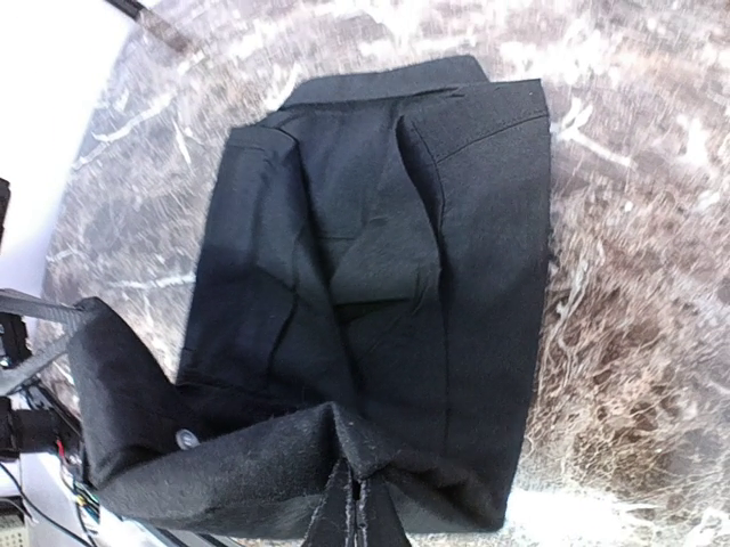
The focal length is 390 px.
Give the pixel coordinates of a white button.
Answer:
(184, 438)

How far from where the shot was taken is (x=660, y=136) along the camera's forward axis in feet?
0.582

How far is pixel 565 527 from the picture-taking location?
0.163 meters

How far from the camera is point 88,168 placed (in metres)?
0.494

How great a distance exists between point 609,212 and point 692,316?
0.251 feet

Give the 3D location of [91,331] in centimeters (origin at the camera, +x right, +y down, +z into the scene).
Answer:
(-15.4, 3.3, 19.2)

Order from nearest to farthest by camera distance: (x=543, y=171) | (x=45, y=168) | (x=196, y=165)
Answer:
(x=543, y=171)
(x=196, y=165)
(x=45, y=168)

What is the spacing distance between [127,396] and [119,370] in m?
0.016

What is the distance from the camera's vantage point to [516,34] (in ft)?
0.760

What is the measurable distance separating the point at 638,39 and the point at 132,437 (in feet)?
1.290

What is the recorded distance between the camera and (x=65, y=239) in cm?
48.5

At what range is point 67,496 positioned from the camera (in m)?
0.377

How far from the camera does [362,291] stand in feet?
0.760

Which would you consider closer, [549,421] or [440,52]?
[549,421]

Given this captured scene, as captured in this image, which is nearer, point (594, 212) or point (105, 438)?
point (105, 438)

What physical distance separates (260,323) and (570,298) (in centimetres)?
20.0

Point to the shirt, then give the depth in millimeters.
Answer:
(376, 228), 235 millimeters

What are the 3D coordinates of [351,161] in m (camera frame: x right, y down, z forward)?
(-0.002, -0.076, 0.255)

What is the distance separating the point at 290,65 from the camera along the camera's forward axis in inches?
12.77
